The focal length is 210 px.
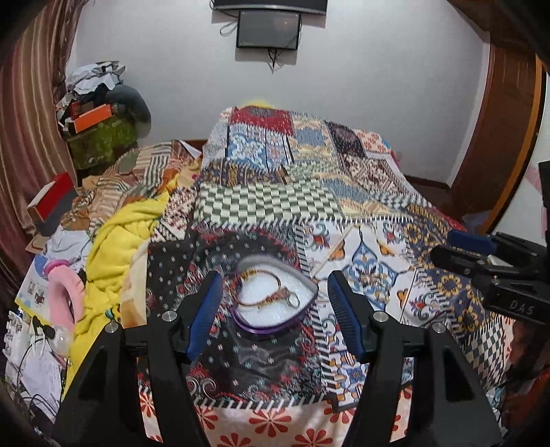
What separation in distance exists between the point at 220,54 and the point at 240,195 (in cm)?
131.9

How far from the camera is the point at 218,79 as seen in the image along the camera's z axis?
1195 mm

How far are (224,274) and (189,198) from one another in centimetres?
19.7

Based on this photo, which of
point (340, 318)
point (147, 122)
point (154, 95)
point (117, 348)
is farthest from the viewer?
point (147, 122)

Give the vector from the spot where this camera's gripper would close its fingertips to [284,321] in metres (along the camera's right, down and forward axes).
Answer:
(0.008, 0.063, 0.061)

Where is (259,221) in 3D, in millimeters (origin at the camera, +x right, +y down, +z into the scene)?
(-27, 0, 340)

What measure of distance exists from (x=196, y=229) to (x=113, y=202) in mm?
522

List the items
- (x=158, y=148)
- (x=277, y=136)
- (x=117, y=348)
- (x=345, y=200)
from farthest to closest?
(x=158, y=148) > (x=277, y=136) > (x=345, y=200) > (x=117, y=348)

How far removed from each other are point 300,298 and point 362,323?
162 mm

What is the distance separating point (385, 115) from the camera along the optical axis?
1.393 m

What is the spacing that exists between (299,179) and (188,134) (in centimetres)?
133.8

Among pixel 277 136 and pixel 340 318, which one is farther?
pixel 277 136

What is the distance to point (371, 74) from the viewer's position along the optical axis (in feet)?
3.817

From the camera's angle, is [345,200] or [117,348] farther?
[345,200]

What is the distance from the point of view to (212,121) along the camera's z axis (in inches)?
55.68

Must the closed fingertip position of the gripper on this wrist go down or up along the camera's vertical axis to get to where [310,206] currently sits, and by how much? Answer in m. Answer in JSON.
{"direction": "up", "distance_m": 0.060}

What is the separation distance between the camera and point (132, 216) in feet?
1.233

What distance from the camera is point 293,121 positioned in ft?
2.567

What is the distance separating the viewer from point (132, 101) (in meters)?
1.046

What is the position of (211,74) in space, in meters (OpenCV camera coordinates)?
(-0.445, -1.023, 1.162)

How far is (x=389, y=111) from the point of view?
1.363m

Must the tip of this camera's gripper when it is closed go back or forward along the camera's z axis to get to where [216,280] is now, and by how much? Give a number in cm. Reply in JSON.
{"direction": "back", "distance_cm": 2.4}

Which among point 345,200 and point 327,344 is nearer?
point 327,344

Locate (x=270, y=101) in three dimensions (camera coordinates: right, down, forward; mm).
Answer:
(-42, -861, 1341)

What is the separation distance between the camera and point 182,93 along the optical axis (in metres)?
1.226

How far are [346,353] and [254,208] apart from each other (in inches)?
10.35

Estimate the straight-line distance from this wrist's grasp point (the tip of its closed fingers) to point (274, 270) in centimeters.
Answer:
13.3
